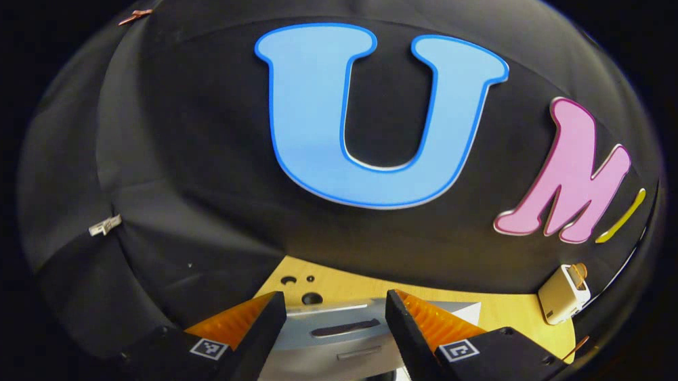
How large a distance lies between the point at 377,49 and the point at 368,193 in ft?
0.803

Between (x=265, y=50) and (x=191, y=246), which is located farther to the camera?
(x=191, y=246)

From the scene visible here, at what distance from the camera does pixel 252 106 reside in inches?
11.74

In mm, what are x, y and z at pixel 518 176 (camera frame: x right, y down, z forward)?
(292, -33, 264)

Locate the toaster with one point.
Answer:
(563, 292)

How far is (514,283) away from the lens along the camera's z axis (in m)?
0.439

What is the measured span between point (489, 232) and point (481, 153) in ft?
0.629

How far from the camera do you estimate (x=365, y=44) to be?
0.711 ft

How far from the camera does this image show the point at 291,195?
39.3 centimetres

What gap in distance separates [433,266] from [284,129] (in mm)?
462

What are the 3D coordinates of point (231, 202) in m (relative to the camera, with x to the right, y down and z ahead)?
(-0.238, 0.028, 0.441)

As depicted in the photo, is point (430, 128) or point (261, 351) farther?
point (430, 128)

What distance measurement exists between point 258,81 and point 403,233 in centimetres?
39.5

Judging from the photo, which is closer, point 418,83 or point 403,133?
point 418,83

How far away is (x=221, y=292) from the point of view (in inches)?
23.16

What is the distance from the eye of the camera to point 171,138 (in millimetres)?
363

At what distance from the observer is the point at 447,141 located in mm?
271

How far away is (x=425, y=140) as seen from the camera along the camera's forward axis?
278 millimetres

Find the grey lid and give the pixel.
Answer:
(339, 333)
